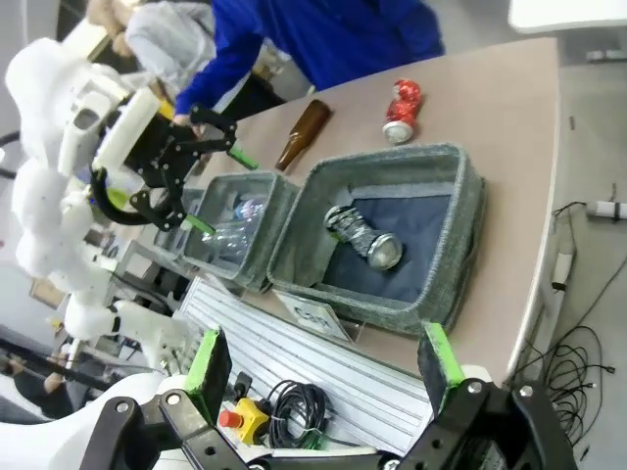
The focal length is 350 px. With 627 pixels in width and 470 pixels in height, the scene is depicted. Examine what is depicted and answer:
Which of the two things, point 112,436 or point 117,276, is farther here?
point 117,276

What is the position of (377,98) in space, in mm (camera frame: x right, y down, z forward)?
(138, -309, 720)

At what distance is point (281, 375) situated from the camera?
739 millimetres

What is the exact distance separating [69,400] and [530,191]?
9.979 ft

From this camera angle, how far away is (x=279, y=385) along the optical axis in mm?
692

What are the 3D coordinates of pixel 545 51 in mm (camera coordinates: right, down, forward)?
(393, -323, 451)

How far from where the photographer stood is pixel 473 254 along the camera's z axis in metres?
0.406

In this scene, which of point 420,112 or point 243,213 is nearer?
point 420,112

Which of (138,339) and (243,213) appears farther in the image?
(138,339)

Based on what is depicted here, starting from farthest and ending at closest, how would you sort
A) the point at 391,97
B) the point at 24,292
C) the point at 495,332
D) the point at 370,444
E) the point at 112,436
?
the point at 24,292 > the point at 391,97 > the point at 370,444 > the point at 495,332 > the point at 112,436

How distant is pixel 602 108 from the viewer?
3.546ft

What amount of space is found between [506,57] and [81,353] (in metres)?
2.809

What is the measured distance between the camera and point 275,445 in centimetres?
62.0

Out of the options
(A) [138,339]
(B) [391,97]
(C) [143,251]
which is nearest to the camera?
(B) [391,97]

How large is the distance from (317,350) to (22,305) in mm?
5555

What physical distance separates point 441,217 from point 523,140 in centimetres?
16.7

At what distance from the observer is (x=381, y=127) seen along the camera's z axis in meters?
0.665

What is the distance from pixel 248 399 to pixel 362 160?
0.543 m

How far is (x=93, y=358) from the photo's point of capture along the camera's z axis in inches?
84.71

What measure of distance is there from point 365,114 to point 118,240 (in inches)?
97.94

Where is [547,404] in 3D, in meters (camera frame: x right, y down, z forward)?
(0.067, 0.047, 0.079)

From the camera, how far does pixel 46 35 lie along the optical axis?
269.2cm

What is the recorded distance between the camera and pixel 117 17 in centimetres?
114.4
